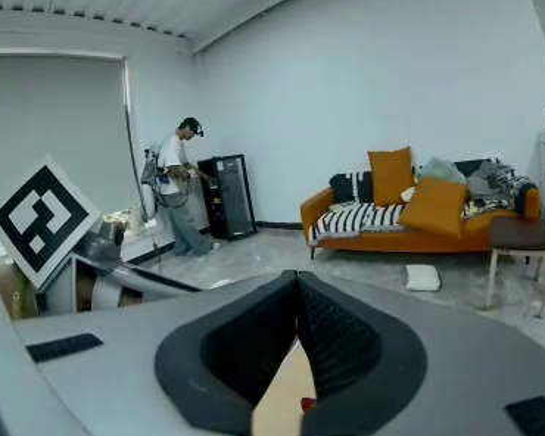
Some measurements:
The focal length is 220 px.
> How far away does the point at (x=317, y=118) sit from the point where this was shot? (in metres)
2.082
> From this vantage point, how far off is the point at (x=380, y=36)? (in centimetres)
142.0
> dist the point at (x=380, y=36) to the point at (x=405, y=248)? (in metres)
1.861
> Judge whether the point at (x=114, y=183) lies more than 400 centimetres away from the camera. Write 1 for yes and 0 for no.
0
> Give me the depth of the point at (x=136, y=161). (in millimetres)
2490
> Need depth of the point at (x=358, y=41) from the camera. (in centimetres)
155.4
